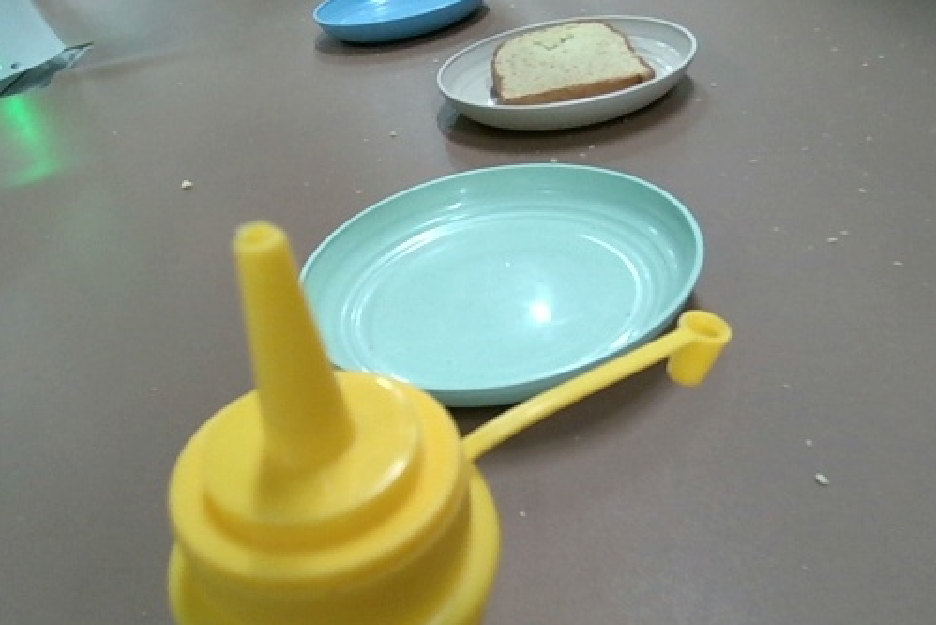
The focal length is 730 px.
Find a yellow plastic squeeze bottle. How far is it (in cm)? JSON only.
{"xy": [332, 565], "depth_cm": 7.6}
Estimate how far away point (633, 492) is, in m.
0.268
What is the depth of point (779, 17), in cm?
63.1
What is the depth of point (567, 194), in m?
0.414
